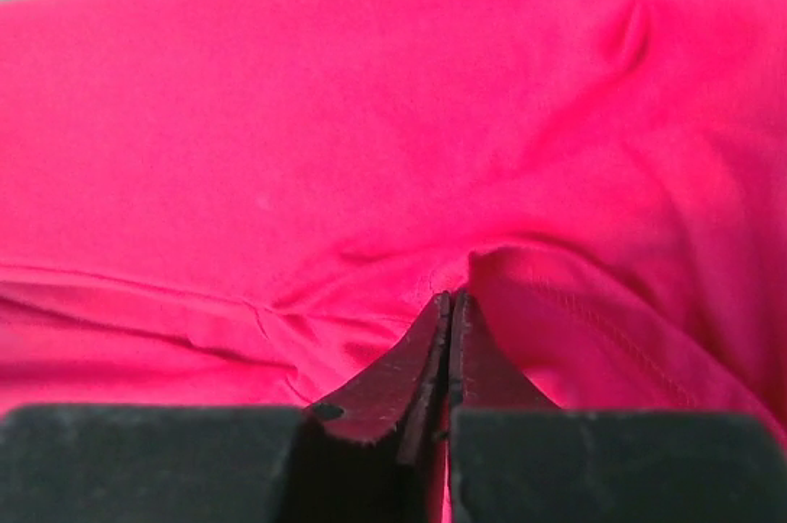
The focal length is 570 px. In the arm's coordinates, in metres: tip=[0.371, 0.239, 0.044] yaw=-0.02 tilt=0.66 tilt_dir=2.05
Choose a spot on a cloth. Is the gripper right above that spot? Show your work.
Cloth: pixel (644, 136)
Going straight down, the gripper lands at: (470, 293)
Gap right in the image ≈ 0.043 m
Gap up in the image ≈ 0.044 m
Image right, in the arm's axes = (cos(yaw), sin(yaw)) = (cos(-0.02), sin(-0.02)) = (1.000, -0.020)
Image up, in the arm's axes = (-sin(yaw), cos(yaw)) = (0.020, 1.000)
Move = gap right × image right + gap up × image up = 0.043 × (1.000, -0.020) + 0.044 × (0.020, 1.000) = (0.044, 0.043) m
Goal = tip + move = (0.371, 0.239) + (0.044, 0.043) = (0.415, 0.282) m
Length of the move = √(0.044² + 0.043²) = 0.062 m
Lined up (within 0.02 m)? 0.062 ≥ 0.02, so no
